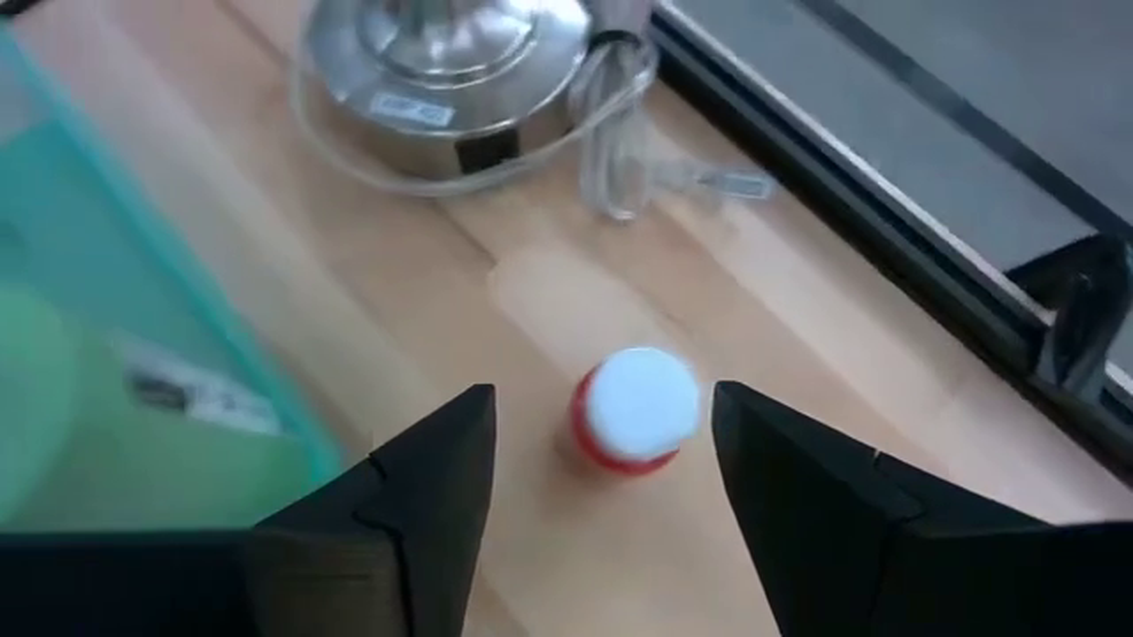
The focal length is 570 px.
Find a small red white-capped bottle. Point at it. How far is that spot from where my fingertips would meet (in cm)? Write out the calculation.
Where the fingertips would meet: pixel (618, 412), depth: about 10.9 cm
Small red white-capped bottle: pixel (634, 406), depth: about 13.8 cm
Forward = object depth - fingertip depth = 13.8 - 10.9 = 2.9 cm
Right of the fingertips: about 0.7 cm
Down from the fingertips: about 0.4 cm
Total distance = sqrt(forward^2 + right^2 + down^2) = sqrt(2.9^2 + 0.7^2 + 0.4^2) = 3.0 cm
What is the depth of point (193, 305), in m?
0.242
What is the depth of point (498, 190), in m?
0.267
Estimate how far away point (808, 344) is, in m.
0.250
